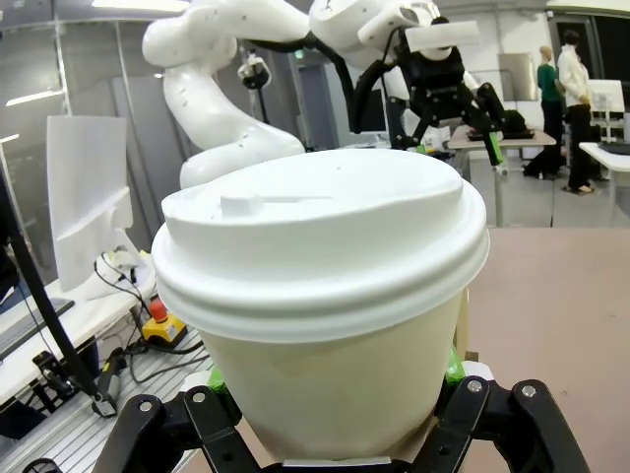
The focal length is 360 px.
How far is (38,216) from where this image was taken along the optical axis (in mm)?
2446

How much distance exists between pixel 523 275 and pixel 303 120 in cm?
554.9

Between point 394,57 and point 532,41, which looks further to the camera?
point 532,41

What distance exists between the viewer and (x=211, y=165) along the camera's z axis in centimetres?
56.2

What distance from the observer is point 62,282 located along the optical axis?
0.626 m

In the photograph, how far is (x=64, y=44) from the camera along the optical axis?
2.414 m

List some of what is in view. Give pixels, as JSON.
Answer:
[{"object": "white lid", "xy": [321, 246]}]

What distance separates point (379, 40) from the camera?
37.5 cm

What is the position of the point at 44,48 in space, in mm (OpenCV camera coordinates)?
(-2490, -1801, 2251)

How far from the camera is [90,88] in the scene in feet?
9.066

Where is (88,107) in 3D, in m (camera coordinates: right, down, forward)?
(-2.176, -1.308, 2.784)

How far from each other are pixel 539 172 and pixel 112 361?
457.0cm

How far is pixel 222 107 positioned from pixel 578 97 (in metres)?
3.830

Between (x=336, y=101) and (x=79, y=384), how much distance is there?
6.194 metres

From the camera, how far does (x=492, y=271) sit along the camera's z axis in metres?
0.533

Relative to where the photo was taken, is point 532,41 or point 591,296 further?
point 532,41

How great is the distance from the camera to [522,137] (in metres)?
1.599

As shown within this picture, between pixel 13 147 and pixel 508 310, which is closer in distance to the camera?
pixel 508 310
